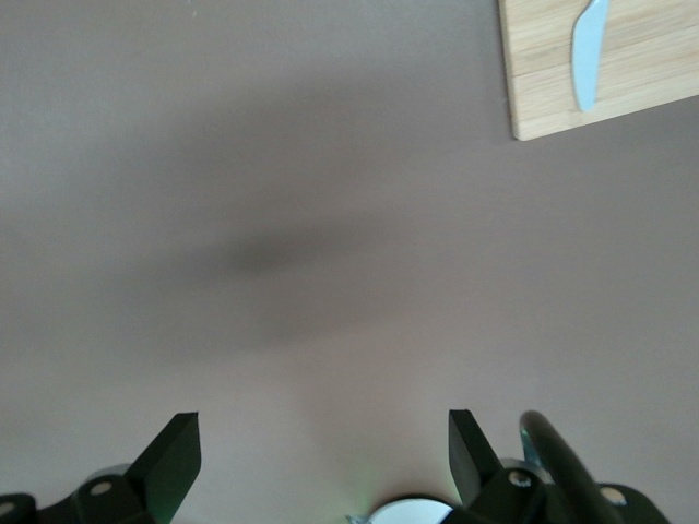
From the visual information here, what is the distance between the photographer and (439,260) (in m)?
0.439

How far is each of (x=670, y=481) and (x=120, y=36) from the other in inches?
33.72

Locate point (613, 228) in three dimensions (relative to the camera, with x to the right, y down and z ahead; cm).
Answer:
(26.2, -3.5, 42.0)

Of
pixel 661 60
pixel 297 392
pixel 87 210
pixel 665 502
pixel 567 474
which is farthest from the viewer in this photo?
pixel 665 502

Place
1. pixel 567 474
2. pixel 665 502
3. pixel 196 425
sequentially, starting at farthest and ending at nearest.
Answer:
pixel 665 502
pixel 196 425
pixel 567 474

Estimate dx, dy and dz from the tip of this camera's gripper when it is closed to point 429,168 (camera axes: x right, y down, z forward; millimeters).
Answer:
(83, -149, 230)

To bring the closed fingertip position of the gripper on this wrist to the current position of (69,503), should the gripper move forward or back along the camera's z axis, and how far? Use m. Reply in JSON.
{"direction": "back", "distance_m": 0.060}

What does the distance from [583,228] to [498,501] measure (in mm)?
391

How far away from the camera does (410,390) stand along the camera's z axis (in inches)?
20.58

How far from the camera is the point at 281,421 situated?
0.552 m

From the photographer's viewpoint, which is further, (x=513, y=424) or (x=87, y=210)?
(x=513, y=424)

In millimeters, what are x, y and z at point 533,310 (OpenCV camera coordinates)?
(201, 52, 467)

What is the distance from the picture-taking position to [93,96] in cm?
36.7

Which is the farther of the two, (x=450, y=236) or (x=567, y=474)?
(x=450, y=236)

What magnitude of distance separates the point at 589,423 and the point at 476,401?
15.8 cm

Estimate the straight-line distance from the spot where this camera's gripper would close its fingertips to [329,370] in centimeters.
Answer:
35.3

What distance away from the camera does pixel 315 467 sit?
59.3 centimetres

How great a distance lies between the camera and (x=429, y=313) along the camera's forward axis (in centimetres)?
47.0

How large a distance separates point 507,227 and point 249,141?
0.262 meters

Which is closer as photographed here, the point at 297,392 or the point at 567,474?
the point at 567,474

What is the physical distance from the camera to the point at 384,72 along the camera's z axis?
35.7 cm

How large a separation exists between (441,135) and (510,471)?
1.062 ft

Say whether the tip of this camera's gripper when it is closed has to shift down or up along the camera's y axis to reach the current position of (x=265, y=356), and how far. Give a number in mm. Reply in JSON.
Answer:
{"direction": "down", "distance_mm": 50}

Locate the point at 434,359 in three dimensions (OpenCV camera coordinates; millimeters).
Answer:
(97, 114, 500)

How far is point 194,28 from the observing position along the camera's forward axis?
34.2cm

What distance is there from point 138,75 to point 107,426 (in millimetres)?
451

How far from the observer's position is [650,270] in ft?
1.449
